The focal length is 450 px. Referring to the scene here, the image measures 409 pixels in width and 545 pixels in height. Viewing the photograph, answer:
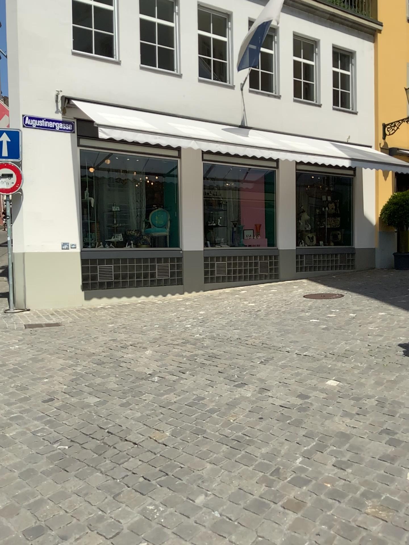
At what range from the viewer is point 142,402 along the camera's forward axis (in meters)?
3.52

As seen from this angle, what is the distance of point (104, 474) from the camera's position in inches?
97.2

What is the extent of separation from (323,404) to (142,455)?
1.46 metres

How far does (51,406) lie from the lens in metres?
3.45

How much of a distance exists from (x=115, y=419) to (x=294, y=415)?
1267 mm

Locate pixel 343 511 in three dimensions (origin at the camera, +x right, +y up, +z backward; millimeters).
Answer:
(649, -1133, -2137)

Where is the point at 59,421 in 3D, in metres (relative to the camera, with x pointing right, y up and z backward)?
(-1.02, -1.06, -3.18)

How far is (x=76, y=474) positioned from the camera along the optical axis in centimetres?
247

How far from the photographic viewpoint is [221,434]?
116 inches

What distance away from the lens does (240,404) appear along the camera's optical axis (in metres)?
3.42

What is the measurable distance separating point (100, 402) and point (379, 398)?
217cm

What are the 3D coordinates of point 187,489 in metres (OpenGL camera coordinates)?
(-0.09, -1.12, -2.33)

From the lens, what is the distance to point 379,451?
8.85 ft

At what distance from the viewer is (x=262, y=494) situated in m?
2.28

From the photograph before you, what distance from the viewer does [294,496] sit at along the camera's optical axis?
2256 mm
